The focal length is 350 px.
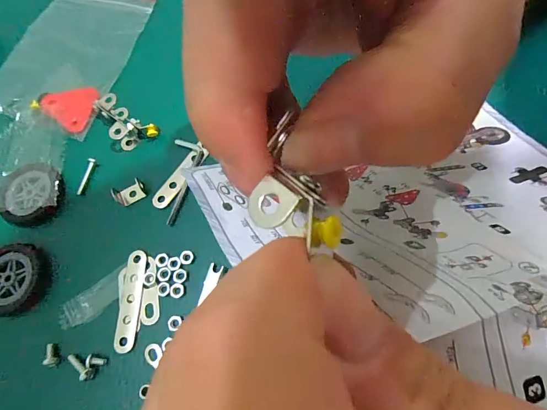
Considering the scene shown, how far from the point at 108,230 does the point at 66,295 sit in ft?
0.125

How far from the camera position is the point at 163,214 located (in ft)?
0.625

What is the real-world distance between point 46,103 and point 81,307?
13.0cm

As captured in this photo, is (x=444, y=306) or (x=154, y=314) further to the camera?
(x=154, y=314)

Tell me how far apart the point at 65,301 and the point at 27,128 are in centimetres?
11.1

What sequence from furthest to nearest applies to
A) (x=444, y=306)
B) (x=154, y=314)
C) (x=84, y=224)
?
(x=84, y=224) > (x=154, y=314) > (x=444, y=306)

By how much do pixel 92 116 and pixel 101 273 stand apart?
0.100 meters

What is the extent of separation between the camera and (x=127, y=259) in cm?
18.5

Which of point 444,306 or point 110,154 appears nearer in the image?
point 444,306

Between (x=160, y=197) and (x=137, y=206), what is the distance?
14mm

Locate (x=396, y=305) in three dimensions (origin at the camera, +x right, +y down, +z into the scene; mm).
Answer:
(29, 23, 81)

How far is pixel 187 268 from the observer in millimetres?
178

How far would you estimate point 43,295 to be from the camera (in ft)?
0.595

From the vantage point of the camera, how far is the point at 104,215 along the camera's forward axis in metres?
0.196

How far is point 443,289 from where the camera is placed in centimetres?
8.9

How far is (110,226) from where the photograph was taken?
193 mm

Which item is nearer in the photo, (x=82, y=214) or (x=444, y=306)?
(x=444, y=306)

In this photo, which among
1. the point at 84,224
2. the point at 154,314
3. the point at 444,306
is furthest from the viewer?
the point at 84,224

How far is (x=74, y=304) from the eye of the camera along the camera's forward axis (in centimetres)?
17.7

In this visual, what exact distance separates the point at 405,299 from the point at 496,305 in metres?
0.025

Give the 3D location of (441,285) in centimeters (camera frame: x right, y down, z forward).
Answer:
(4.4, 2.1, 9.0)

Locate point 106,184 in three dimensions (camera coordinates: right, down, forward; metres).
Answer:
(-0.096, -0.012, 0.201)

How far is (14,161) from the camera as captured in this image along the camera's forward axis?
0.674 feet
